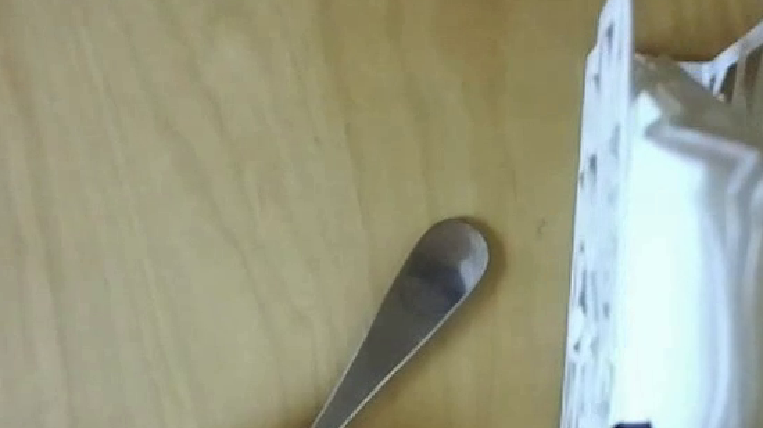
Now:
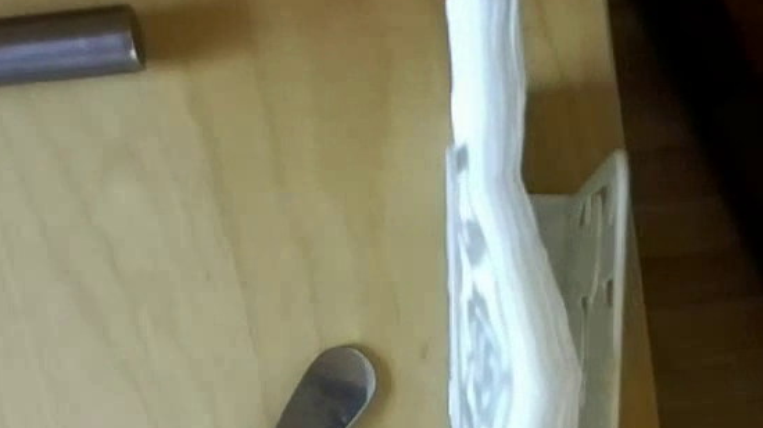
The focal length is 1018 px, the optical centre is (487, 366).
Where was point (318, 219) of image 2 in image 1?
[434, 82]
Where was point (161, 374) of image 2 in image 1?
[266, 243]
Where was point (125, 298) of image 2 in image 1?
[231, 161]
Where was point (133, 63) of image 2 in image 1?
out of view
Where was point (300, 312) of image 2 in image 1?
[411, 182]
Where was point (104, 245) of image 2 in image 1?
[210, 104]
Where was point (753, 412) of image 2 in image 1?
out of view
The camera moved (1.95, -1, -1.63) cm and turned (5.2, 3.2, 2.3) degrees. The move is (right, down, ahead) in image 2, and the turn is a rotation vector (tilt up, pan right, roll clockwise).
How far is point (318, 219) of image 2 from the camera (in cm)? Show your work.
Same point in image 1: (434, 82)
Lens distortion: small
Corrected for the turn = (434, 82) rotated by (-5.2, -3.2, -2.3) degrees = (369, 182)
Shift in x = 369 - 318 = 51 px
Pixels from centre = 369 - 487 = -118 px
Depth = (focal length * move right - pixels from centre * move ahead) / shift = (1018 * 1.95 - (-118) * (-1.63)) / 51 = (1985.1 - 192.34) / 51 = 1792.76 / 51 = 35.2 cm
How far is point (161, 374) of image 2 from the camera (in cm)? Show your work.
Same point in image 1: (266, 243)
Lens distortion: small
Corrected for the turn = (266, 243) rotated by (-5.2, -3.2, -2.3) degrees = (204, 345)
Shift in x = 204 - 161 = 43 px
Pixels from centre = 204 - 487 = -283 px
Depth = (focal length * move right - pixels from centre * move ahead) / shift = (1018 * 1.95 - (-283) * (-1.63)) / 43 = (1985.1 - 461.29) / 43 = 1523.81 / 43 = 35.4 cm
